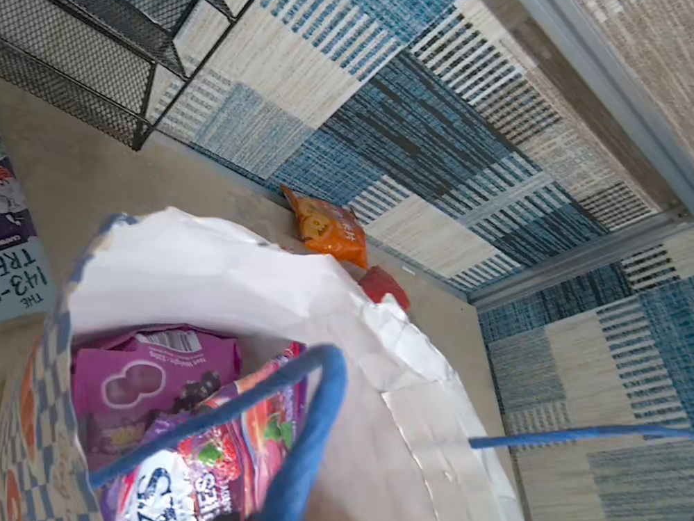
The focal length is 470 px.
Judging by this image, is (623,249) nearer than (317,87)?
No

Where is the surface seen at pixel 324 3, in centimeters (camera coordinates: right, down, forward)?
(-2.8, -25.4, 50.7)

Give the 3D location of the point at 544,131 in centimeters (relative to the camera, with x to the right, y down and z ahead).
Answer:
(25.4, -16.2, 71.1)

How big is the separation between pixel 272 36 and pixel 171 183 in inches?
7.79

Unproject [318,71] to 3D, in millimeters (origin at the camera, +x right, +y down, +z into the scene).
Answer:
(-40, -212, 572)

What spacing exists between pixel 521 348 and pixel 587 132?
0.42 m

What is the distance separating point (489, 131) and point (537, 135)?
0.07 meters

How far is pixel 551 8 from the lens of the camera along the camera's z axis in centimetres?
49.5

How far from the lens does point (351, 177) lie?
0.73 metres

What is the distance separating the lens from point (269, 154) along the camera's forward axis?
66.3 cm

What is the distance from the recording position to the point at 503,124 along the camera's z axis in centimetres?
69.1

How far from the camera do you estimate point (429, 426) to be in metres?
0.31

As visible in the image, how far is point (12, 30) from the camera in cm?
41.0

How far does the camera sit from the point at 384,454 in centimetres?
32.9

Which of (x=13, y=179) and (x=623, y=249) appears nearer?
(x=13, y=179)

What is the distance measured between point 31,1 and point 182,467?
0.44 meters

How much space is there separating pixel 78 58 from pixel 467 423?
0.47 meters

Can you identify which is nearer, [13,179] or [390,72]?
[13,179]

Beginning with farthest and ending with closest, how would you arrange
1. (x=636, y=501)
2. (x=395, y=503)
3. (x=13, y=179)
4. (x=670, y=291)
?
(x=670, y=291), (x=636, y=501), (x=13, y=179), (x=395, y=503)

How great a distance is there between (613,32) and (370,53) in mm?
256

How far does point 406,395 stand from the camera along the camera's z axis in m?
0.32

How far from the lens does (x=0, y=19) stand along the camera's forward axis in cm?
40.2

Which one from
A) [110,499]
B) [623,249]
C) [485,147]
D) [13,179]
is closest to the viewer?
[110,499]
